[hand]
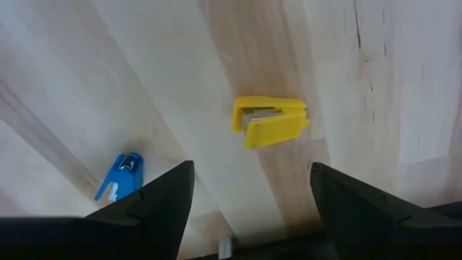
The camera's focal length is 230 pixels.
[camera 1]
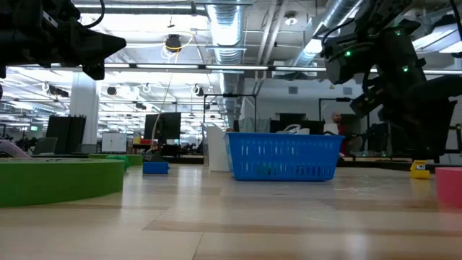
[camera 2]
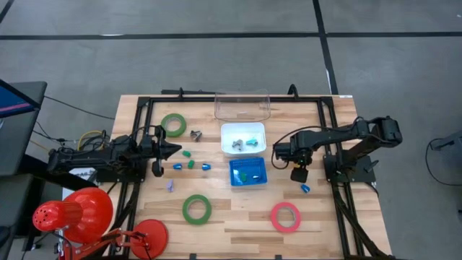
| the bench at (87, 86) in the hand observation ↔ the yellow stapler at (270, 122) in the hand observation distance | 96 mm |
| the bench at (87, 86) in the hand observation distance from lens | 121 mm |
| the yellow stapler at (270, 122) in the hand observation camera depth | 114 mm |
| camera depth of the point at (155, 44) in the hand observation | 110 mm |
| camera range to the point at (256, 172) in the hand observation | 156 mm |
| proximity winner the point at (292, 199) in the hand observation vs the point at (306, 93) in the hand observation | the point at (306, 93) in the hand observation |
